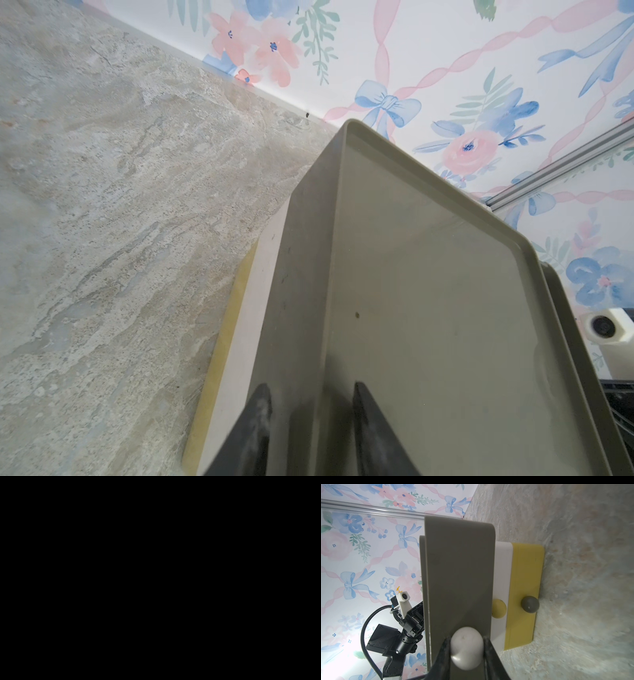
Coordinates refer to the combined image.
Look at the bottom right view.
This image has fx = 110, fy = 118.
The direct distance between the yellow knob at pixel 498,608 and the grey knob at pixel 530,604 works out to 6 cm.
A string stretched from the spot at pixel 506,587 to the spot at pixel 499,626 would measure 7 cm.
Between the yellow knob at pixel 498,608 and the spot at pixel 499,626, the one lying at greater depth is the spot at pixel 499,626.
